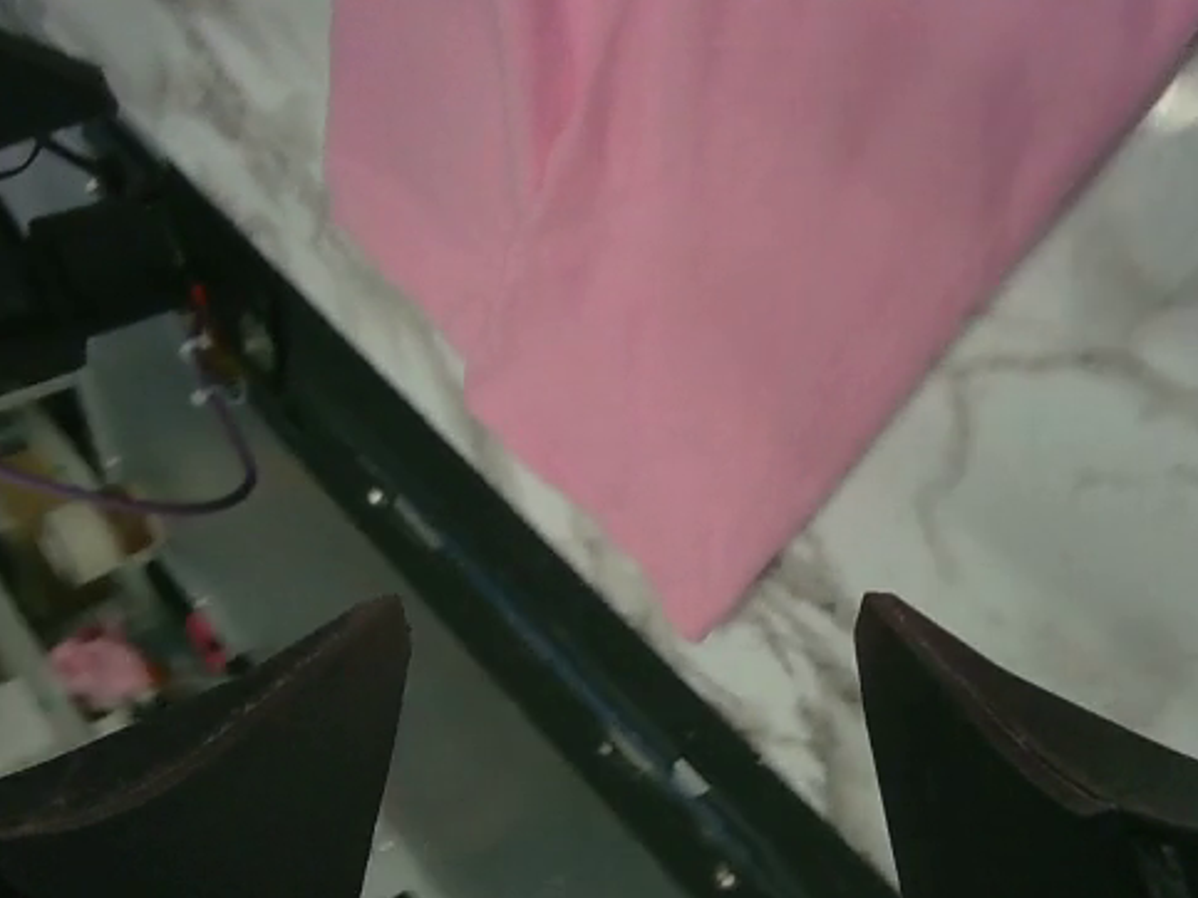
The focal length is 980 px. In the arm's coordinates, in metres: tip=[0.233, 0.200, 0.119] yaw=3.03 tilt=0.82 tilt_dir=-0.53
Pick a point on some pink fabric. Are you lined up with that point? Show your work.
Pink fabric: at (708, 162)
Spot straight below the gripper: (973, 391)
Gap right in the image ≈ -0.073 m
Gap up in the image ≈ 0.038 m
Image right, in the arm's axes = (cos(yaw), sin(yaw)) = (cos(3.03), sin(3.03)) = (-0.994, 0.111)
Image up, in the arm's axes = (-sin(yaw), cos(yaw)) = (-0.111, -0.994)
Move = gap right × image right + gap up × image up = -0.073 × (-0.994, 0.111) + 0.038 × (-0.111, -0.994) = (0.068, -0.046) m
Goal = tip + move = (0.233, 0.200) + (0.068, -0.046) = (0.301, 0.154) m
Length of the move = √(0.068² + (-0.046)²) = 0.082 m
Lined up (within 0.02 m)? 0.082 ≥ 0.02, so no
